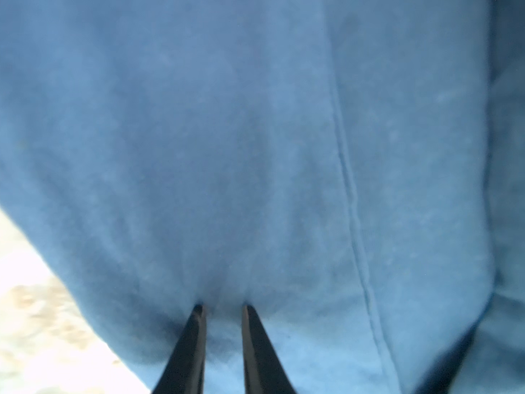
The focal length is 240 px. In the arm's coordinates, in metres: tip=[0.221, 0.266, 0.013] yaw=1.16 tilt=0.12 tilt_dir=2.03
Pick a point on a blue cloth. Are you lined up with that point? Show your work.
Blue cloth: at (222, 131)
Going straight down, the gripper lands at: (231, 315)
Error right in the picture ≈ -0.003 m
Error up in the picture ≈ 0.067 m
Picture right, in the arm's axes = (cos(yaw), sin(yaw)) = (cos(1.16), sin(1.16)) = (0.399, 0.917)
Picture up, in the arm's axes = (-sin(yaw), cos(yaw)) = (-0.917, 0.399)
Move = error right × picture right + error up × picture up = -0.003 × (0.399, 0.917) + 0.067 × (-0.917, 0.399) = (-0.063, 0.024) m
Goal = tip + move = (0.221, 0.266) + (-0.063, 0.024) = (0.158, 0.290) m
Distance to move = √((-0.063)² + 0.024²) = 0.067 m
Lined up (within 0.02 m)? 0.067 ≥ 0.02, so no
